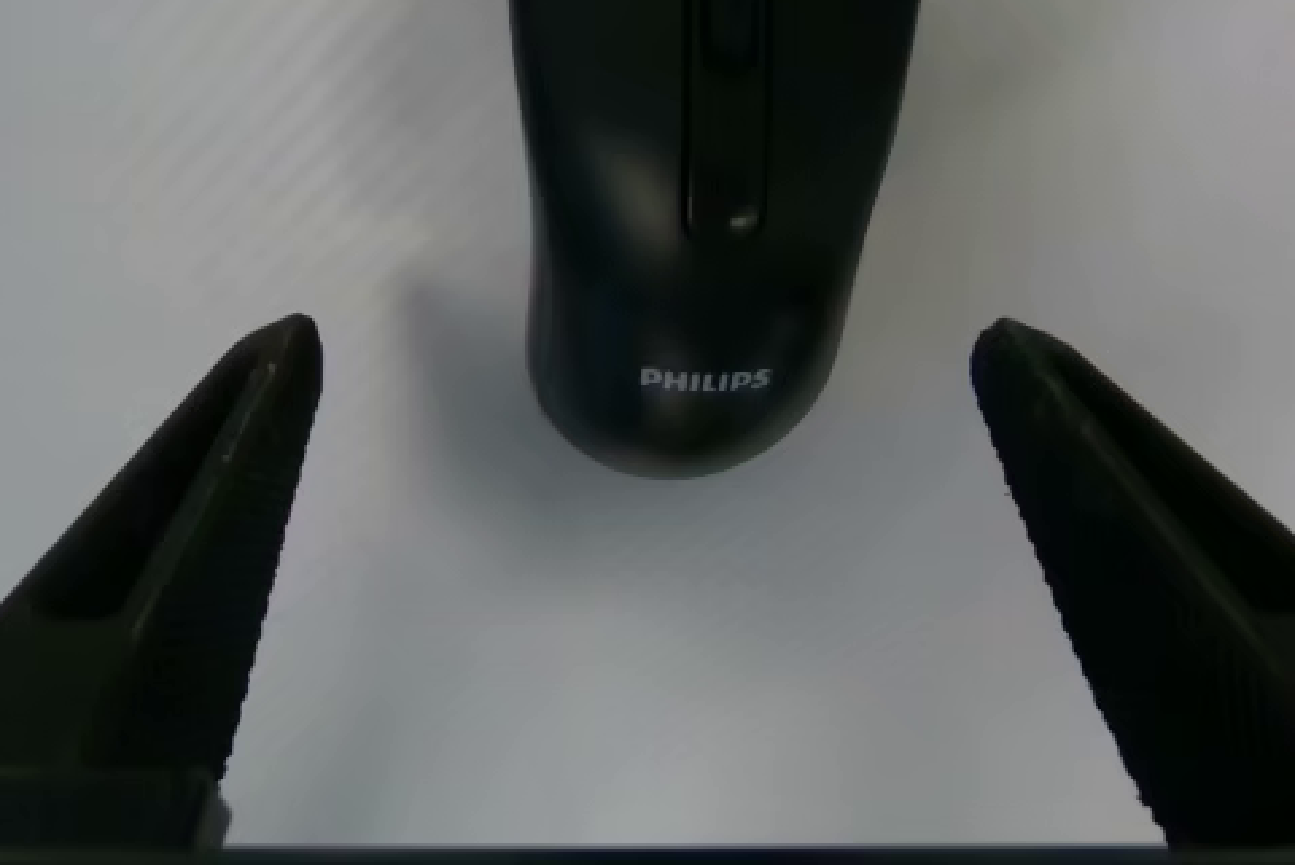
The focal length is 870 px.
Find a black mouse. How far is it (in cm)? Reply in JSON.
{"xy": [712, 6], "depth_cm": 11.4}
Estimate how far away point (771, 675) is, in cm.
21.2
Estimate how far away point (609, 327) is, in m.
0.135
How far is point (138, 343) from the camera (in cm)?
16.6
